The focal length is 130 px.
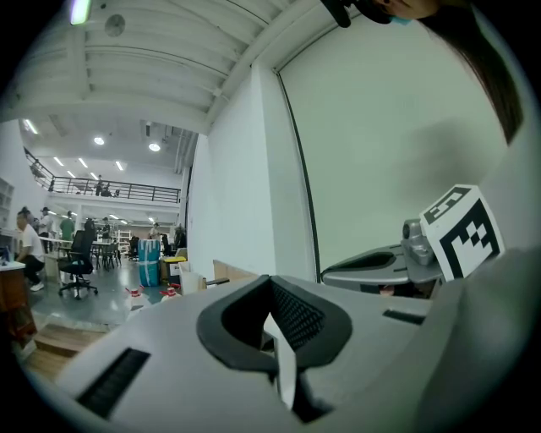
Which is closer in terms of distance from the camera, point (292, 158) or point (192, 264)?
point (292, 158)

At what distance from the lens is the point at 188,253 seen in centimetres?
199.8

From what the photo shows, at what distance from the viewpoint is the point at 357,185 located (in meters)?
0.435

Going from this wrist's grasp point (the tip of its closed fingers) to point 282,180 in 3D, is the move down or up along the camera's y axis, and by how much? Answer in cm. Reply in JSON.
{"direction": "up", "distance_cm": 19.2}

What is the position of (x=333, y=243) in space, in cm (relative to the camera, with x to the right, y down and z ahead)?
(26.7, 12.4, 49.1)

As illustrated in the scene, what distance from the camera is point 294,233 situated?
49.3 centimetres

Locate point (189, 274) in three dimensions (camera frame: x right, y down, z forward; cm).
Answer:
(-90.9, 68.8, 123.9)

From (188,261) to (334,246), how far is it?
2398mm

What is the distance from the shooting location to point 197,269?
4.809ft

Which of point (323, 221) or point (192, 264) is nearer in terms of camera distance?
point (323, 221)

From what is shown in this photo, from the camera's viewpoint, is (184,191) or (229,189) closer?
(229,189)

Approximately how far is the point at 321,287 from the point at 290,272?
1.291 feet

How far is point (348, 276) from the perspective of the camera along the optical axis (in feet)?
0.411

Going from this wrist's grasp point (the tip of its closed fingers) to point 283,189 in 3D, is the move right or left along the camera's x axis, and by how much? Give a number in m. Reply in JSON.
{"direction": "right", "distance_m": 0.049}

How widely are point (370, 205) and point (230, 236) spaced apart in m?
0.691

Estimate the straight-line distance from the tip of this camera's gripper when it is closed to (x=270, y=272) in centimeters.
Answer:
33.5

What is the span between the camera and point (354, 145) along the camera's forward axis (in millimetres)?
441

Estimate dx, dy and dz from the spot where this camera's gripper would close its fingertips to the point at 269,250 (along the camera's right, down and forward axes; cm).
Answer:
(-0.9, 7.1, 31.5)

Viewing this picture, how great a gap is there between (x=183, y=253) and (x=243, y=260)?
285.6cm

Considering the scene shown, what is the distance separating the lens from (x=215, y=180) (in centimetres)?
102.1

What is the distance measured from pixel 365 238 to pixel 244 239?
50.5cm

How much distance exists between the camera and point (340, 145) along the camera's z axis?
19.20 inches

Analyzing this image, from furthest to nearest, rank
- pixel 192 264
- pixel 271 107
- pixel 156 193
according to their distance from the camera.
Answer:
pixel 156 193, pixel 192 264, pixel 271 107

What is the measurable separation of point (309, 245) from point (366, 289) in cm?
45.5

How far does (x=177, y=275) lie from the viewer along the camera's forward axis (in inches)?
75.31

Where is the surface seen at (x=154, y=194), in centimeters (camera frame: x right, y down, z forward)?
(-514.6, -90.9, 452.3)

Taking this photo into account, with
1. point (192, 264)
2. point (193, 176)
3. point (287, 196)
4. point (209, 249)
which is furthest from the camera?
point (193, 176)
